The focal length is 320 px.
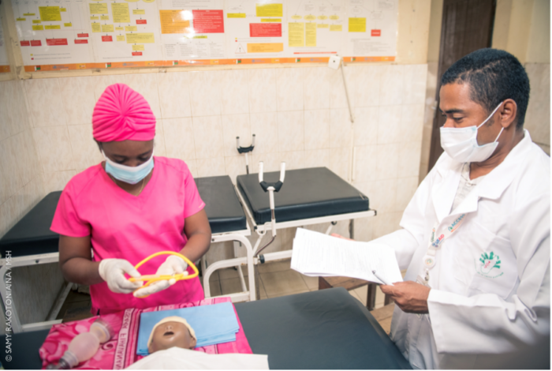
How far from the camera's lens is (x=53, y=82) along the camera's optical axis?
7.29ft

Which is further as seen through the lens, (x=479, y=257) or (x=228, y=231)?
(x=228, y=231)

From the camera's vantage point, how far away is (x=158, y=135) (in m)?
2.47

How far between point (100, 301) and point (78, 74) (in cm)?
178

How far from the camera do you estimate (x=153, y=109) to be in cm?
242

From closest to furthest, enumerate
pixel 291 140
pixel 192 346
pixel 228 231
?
1. pixel 192 346
2. pixel 228 231
3. pixel 291 140

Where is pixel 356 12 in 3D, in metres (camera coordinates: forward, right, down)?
(2.56, 0.64, -1.36)

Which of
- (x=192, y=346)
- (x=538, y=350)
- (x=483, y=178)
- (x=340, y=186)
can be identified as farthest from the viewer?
(x=340, y=186)

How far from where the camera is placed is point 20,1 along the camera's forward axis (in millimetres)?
2076

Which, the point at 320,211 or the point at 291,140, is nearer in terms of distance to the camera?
the point at 320,211

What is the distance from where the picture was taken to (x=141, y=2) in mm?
2197

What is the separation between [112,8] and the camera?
7.13ft

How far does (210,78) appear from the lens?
2443 millimetres

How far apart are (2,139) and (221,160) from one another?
1370 mm

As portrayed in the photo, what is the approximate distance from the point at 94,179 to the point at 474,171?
1.27m

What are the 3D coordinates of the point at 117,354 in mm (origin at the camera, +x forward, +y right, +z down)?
(833, -408, 432)

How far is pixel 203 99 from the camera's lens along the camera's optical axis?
2.48m

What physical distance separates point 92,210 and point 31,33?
5.98ft

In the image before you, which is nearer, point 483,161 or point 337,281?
point 483,161

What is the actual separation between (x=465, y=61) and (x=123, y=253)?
1216mm

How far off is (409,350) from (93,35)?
2562mm

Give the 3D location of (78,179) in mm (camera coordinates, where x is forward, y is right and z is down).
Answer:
(1076, -654, -20)

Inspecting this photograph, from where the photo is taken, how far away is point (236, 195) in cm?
229
